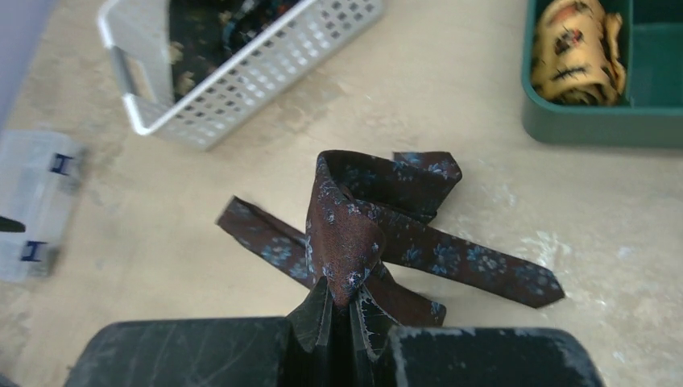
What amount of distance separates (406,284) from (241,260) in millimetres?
180

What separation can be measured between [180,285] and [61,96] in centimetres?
41.2

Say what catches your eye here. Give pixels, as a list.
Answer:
- rolled yellow tie (576, 52)

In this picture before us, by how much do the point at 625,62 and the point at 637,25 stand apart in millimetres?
99

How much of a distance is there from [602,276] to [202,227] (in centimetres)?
39.1

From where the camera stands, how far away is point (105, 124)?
0.505 m

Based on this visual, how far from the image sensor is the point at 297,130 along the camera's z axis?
389 mm

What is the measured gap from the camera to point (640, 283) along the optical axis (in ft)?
0.842

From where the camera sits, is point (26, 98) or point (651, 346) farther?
point (26, 98)

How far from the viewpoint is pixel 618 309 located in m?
0.258

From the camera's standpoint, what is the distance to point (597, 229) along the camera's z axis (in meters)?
0.273

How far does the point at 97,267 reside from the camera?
0.450 metres

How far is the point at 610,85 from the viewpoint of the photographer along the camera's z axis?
224 millimetres

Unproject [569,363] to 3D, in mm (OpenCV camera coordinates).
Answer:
(20, 15, 31)

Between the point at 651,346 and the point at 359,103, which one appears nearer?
the point at 651,346

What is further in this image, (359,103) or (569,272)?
(359,103)

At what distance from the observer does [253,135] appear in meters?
0.409

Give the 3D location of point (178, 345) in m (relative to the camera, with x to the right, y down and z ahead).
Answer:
(-0.016, 0.014, 0.032)
